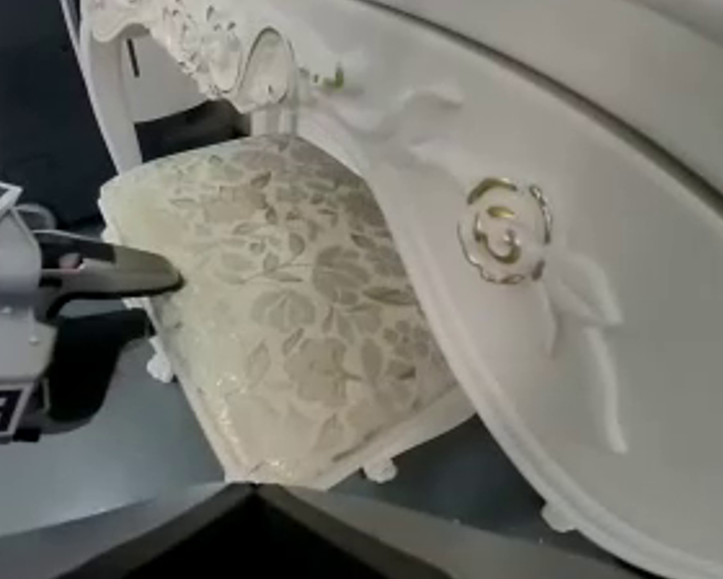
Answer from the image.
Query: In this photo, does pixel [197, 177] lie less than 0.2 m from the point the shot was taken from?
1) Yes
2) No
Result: 2)
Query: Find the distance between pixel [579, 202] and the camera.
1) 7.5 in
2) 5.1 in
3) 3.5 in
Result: 3)
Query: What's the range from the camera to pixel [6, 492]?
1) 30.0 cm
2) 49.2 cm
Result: 2)
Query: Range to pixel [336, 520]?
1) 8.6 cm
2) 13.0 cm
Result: 1)
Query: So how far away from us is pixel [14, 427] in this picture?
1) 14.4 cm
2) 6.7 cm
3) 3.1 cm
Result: 1)
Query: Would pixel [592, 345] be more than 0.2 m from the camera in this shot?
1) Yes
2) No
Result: 2)
